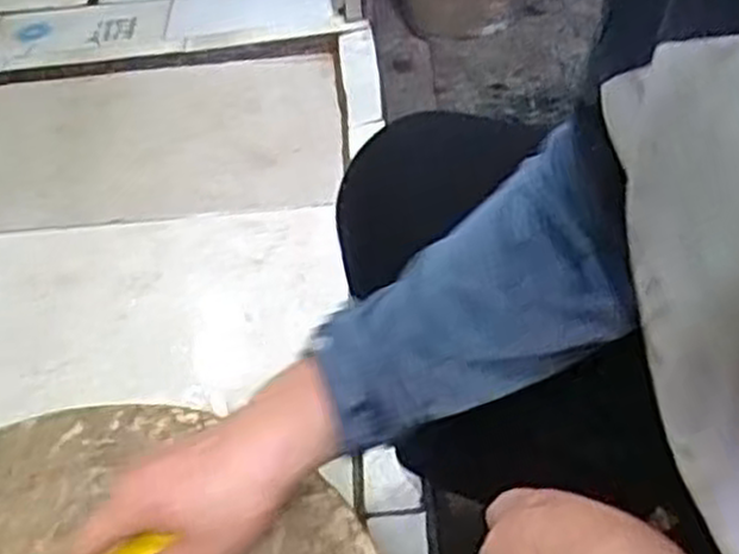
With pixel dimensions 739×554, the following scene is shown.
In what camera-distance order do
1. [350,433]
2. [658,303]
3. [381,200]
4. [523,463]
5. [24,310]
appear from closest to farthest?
1. [658,303]
2. [350,433]
3. [381,200]
4. [523,463]
5. [24,310]

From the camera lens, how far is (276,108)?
1.334m

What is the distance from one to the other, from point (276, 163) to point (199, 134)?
151 mm

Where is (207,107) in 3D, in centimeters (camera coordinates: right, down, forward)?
(-25.3, -26.5, 135.3)

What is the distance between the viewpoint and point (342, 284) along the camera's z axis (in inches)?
38.79

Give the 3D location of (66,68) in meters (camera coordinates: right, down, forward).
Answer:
(-0.522, -0.359, 1.467)

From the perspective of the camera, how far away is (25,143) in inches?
51.53

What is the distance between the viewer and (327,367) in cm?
42.5

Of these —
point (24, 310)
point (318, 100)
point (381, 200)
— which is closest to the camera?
point (381, 200)

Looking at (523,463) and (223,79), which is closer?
(523,463)

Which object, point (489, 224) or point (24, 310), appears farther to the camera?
point (24, 310)

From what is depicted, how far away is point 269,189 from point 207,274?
20.0cm

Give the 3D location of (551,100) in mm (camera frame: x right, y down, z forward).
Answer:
(306, -299, 1509)

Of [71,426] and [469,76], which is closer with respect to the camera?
[71,426]

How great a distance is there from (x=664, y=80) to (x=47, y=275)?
0.896 m

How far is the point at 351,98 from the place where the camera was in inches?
52.07

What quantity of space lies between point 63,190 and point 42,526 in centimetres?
74.7

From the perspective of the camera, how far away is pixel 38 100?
142.4 centimetres

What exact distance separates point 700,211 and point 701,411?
63 millimetres

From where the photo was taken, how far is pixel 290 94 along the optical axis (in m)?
1.367

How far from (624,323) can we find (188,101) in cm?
107.4

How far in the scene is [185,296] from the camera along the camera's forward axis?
0.998 metres

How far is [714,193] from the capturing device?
26.6cm
